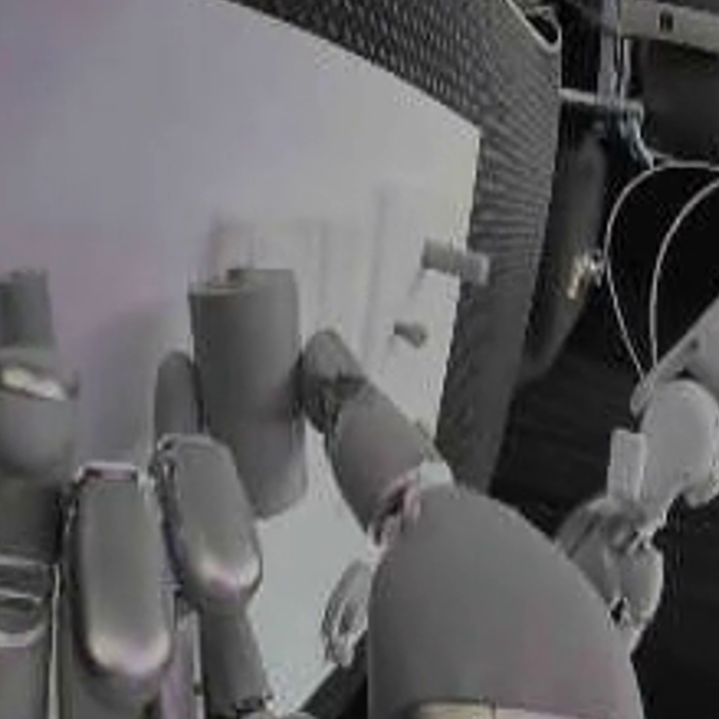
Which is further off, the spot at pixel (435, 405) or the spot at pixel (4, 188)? spot at pixel (435, 405)
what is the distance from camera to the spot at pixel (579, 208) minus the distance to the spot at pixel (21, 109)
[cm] 118.0
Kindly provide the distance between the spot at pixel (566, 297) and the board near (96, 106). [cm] 149.3
